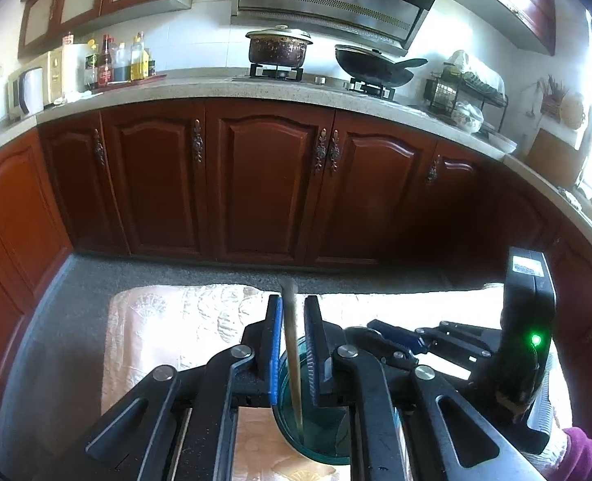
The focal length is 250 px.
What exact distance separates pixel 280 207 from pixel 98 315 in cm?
90.5

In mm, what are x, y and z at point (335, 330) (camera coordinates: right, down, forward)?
(16, 37, 98)

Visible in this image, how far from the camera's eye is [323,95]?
654 millimetres

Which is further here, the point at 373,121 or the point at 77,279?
the point at 77,279

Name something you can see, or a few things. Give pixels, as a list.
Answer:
- wooden chopstick [291, 357]

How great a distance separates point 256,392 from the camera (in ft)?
0.211

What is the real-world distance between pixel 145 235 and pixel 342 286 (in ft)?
2.943

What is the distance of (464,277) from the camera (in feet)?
3.508

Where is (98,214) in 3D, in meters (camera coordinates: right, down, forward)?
(-0.839, -0.113, 0.830)

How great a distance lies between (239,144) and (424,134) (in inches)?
25.05

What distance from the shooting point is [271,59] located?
0.735 meters

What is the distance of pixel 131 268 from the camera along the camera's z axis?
3.348 ft

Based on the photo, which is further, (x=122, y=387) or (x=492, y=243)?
(x=492, y=243)

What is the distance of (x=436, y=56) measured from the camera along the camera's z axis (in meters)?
0.949

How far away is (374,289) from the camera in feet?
3.702

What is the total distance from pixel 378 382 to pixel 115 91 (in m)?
1.011

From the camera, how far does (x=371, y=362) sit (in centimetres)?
7.2

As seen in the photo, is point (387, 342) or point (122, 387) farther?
point (122, 387)
